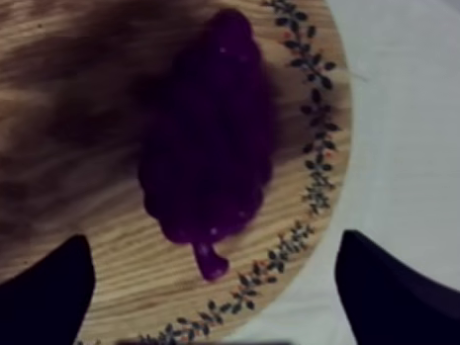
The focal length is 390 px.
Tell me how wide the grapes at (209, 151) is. It measures about 5.8 cm.
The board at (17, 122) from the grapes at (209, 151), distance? About 10.3 cm.
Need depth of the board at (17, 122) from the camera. About 17.7 cm.
